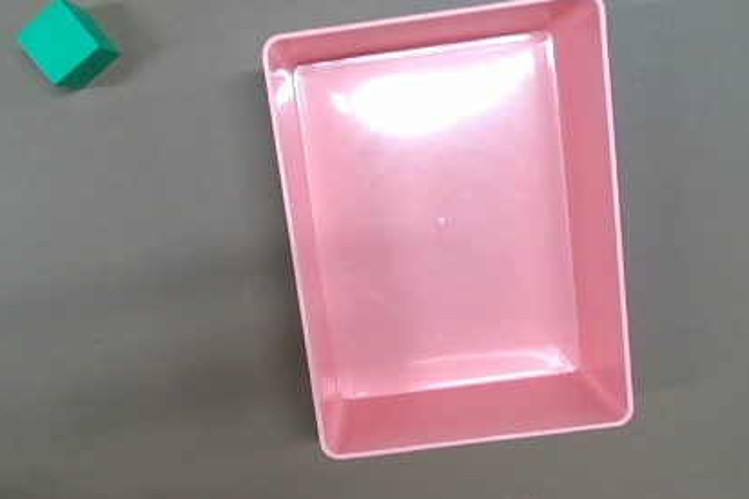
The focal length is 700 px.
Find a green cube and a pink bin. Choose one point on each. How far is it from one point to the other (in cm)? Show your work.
Green cube: pixel (64, 42), depth ≈ 54.5 cm
Pink bin: pixel (447, 142), depth ≈ 59.7 cm
Offset in the image plane ≈ 31.3 cm
Depth offset = 59.7 − 54.5 = 5.2 cm
Straight-line distance = √(offset in the image plane² + depth offset²) = √(31.3² + 5.2²) = 31.7 cm
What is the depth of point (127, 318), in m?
0.634
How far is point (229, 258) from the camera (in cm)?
62.2
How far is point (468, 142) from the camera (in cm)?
59.7
